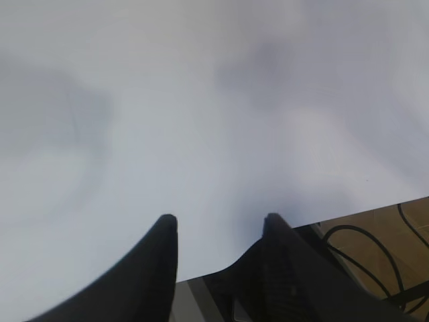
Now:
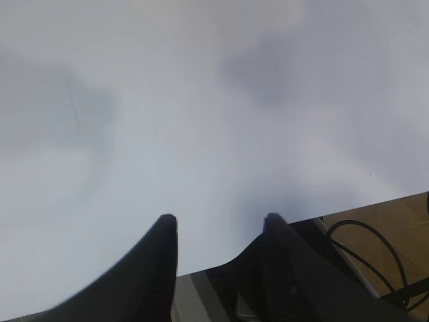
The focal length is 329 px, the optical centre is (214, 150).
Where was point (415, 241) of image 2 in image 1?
[411, 246]
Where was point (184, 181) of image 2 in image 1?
[183, 186]
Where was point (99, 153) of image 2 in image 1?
[99, 157]
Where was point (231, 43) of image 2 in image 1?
[230, 50]
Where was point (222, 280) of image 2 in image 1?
[220, 286]
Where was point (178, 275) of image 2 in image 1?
[177, 280]
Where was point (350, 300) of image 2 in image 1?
on the gripper
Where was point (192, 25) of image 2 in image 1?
[192, 31]
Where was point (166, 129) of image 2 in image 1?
[165, 134]
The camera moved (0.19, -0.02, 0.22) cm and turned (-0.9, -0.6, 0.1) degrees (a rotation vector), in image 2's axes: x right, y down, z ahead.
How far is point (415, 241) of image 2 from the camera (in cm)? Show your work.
In image 1: (411, 246)
Lens distortion: small
Corrected for the turn = (411, 246) rotated by (0.9, 0.6, -0.1) degrees = (415, 241)
Disparity in x = 415 - 415 = 0 px, too small to triangulate
Depth by eye ≈ 126.2 cm
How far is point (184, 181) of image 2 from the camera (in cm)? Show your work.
In image 1: (183, 186)
Lens distortion: small
Corrected for the turn = (183, 186) rotated by (0.9, 0.6, -0.1) degrees = (187, 181)
Disparity in x = 187 - 184 = 3 px, too small to triangulate
Depth by eye ≈ 27.8 cm
